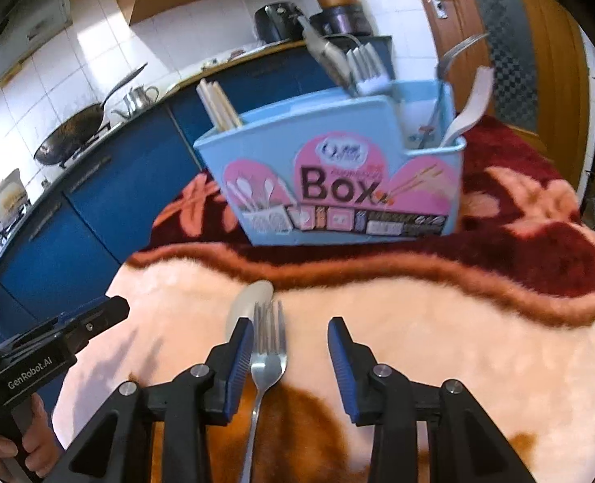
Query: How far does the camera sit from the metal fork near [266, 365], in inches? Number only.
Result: 5
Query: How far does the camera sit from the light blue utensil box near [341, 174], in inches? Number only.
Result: 6
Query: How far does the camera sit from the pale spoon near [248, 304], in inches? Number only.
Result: 7
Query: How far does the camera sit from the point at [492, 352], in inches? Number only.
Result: 4
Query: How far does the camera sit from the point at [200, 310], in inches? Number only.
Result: 7
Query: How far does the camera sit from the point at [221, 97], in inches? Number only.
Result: 8
